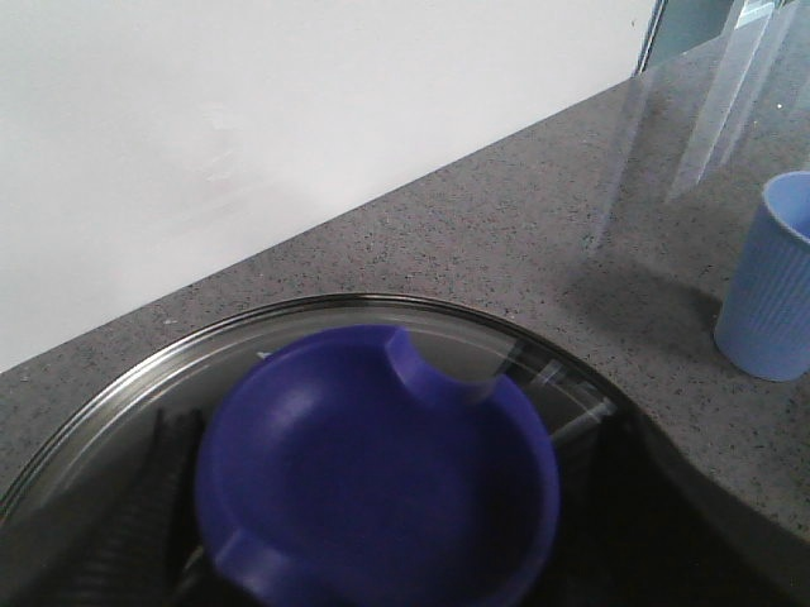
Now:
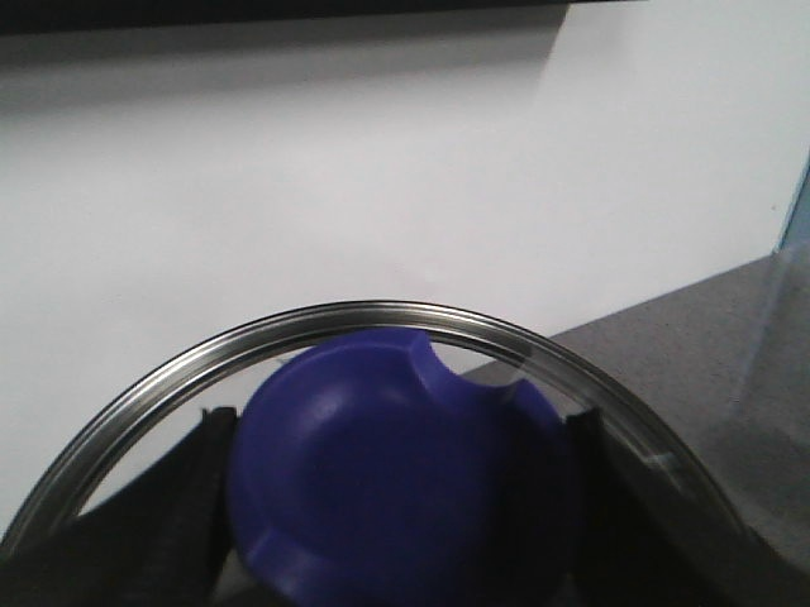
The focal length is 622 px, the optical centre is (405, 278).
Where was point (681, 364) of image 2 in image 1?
[537, 205]
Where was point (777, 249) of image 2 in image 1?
[638, 71]
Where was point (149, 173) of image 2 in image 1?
out of view
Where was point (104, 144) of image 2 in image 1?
out of view
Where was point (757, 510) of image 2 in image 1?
[615, 350]
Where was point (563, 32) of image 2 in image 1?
out of view
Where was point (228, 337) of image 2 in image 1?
moved
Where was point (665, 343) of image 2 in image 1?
[520, 183]
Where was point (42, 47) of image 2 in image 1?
out of view
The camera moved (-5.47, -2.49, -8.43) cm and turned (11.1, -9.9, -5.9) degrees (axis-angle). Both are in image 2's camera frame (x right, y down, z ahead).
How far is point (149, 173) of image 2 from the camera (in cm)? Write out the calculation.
In image 1: out of view, so can't triangulate
Estimated depth ~ 33.4 cm
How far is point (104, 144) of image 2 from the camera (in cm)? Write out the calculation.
In image 1: out of view, so can't triangulate
Estimated depth ~ 31.6 cm
